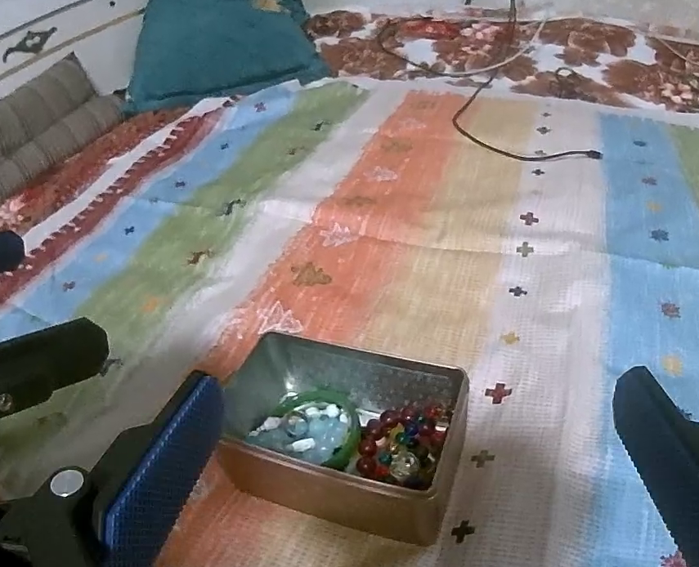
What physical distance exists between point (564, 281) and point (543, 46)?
686mm

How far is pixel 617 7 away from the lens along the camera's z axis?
2.793 feet

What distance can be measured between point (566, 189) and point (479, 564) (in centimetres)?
43.2

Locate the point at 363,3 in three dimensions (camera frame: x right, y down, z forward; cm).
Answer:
(1.5, -68.8, 110.8)

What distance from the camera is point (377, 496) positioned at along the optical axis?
243mm

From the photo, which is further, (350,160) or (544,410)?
(350,160)

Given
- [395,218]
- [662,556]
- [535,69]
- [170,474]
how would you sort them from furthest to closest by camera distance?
[535,69], [395,218], [662,556], [170,474]

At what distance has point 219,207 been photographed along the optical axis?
58.8cm

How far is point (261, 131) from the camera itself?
0.745m

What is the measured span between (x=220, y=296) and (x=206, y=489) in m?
0.199

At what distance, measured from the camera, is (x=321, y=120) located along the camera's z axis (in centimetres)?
75.0

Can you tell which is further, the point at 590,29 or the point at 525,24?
the point at 525,24

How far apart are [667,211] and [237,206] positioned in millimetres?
496

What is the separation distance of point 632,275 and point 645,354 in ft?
0.294

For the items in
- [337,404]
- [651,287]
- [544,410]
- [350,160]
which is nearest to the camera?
[544,410]

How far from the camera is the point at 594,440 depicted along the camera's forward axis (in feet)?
0.974

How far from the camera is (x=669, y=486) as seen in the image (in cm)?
7.6

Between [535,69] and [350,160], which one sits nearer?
[350,160]

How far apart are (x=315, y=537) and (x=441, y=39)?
3.161 ft

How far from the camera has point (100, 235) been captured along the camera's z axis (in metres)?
0.577

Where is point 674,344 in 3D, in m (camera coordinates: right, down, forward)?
(0.262, 0.055, 0.346)

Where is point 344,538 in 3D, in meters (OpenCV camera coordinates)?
(-0.008, 0.155, 0.279)

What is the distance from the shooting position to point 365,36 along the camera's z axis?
1014 mm
